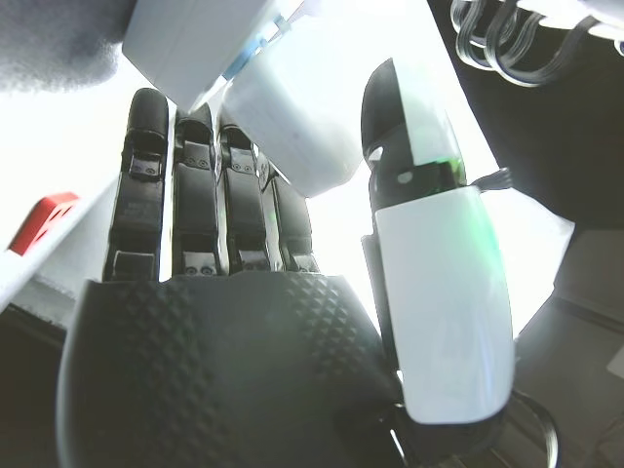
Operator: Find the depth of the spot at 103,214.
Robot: 42.5 cm
